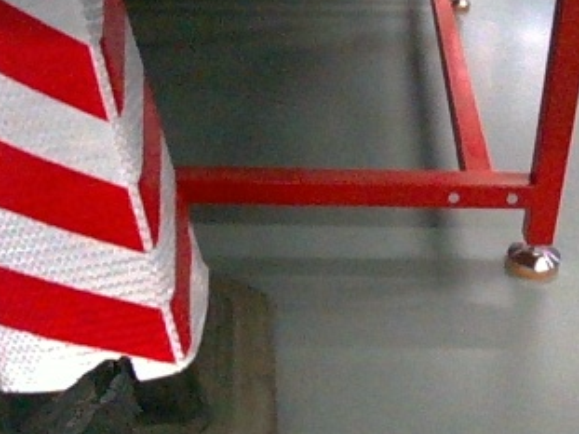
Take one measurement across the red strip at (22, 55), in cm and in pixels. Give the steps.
Actual size: about 5.3 cm
Edges: (10, 77), (40, 23)
Apparent size = sqrt((40 - 10)^2 + (77 - 23)^2) = 62 px
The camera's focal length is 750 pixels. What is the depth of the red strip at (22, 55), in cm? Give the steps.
Distance = focal length * actual size / apparent size = 750 * 5.3 / 62 = 64.1 cm
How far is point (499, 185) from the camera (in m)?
1.032
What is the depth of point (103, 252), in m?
0.699
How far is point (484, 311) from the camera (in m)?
1.025
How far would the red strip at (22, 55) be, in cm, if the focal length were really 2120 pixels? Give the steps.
Distance = focal length * actual size / apparent size = 2120 * 5.3 / 62 = 181.2 cm
